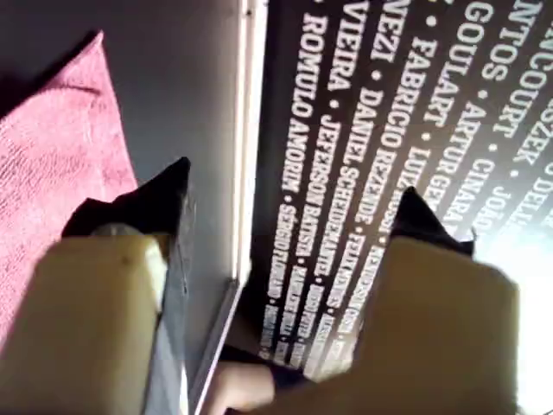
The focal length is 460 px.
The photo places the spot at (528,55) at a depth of 517 mm.
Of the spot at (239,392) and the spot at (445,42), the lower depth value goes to the spot at (445,42).
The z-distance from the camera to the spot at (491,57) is 530 mm.
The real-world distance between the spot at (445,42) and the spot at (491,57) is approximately 56 mm.
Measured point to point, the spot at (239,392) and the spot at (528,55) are 798 mm apart.
